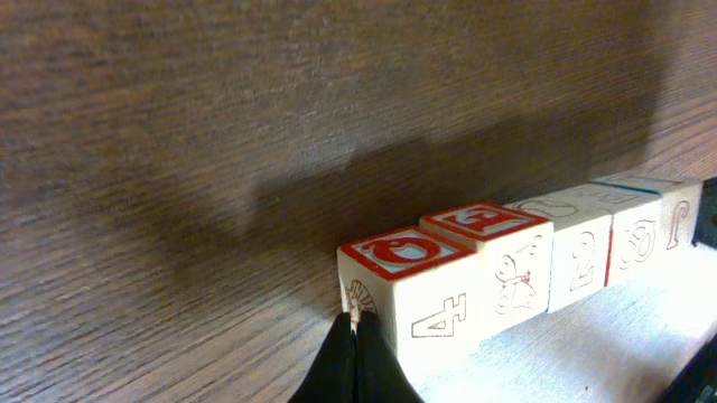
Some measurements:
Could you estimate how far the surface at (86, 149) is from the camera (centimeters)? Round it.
Its depth is about 7 cm.
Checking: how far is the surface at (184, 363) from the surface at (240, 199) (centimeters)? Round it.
It comes to 5 cm.
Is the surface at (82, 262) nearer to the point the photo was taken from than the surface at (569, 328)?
yes
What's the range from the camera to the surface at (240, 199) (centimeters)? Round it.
The depth is 9 cm.
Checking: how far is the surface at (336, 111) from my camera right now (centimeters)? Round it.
It's roughly 10 cm from the lens.
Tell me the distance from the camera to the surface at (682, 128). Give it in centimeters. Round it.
Close to 22 cm.
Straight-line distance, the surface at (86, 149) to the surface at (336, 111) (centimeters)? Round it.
roughly 6 cm
